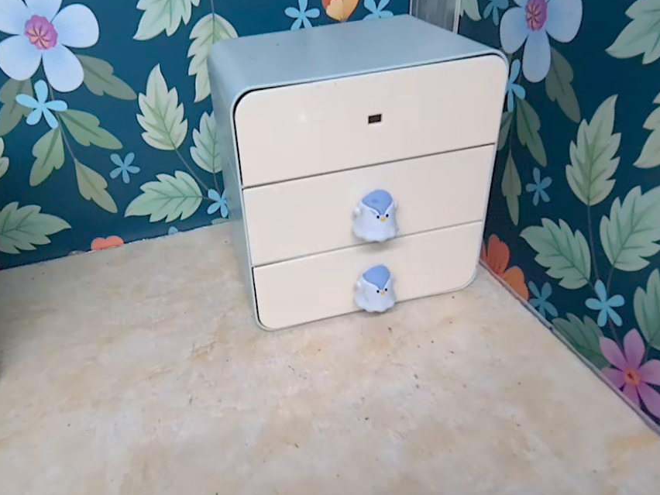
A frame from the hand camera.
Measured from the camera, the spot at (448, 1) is 51.7 cm away.
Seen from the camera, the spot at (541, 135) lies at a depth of 43.0 cm.
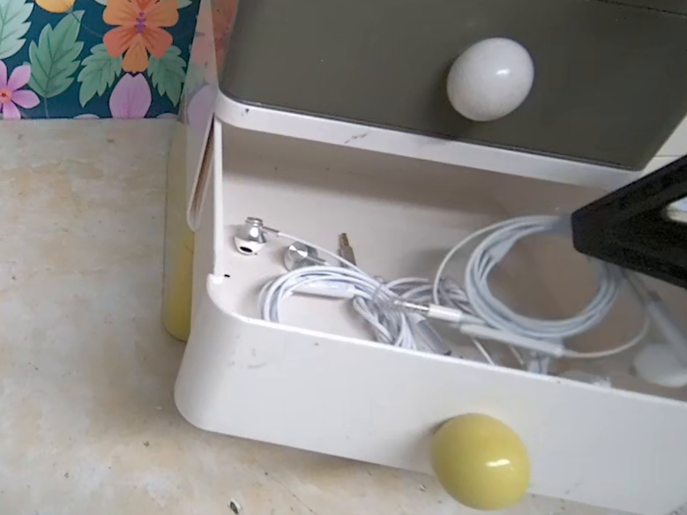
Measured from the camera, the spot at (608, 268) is 29.1 cm away.
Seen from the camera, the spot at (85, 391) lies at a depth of 29.3 cm.
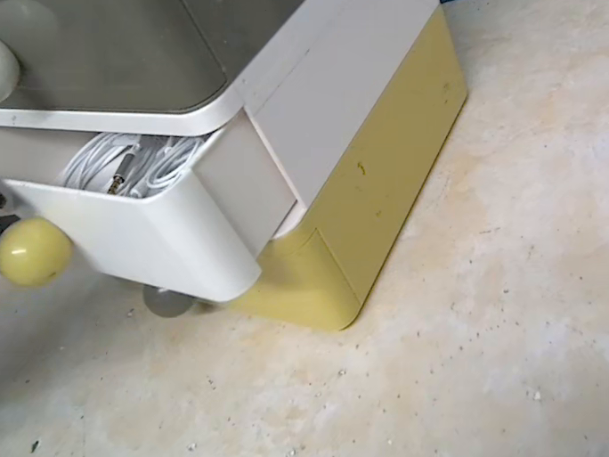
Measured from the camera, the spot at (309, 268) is 30.0 cm away.
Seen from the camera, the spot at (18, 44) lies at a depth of 26.6 cm.
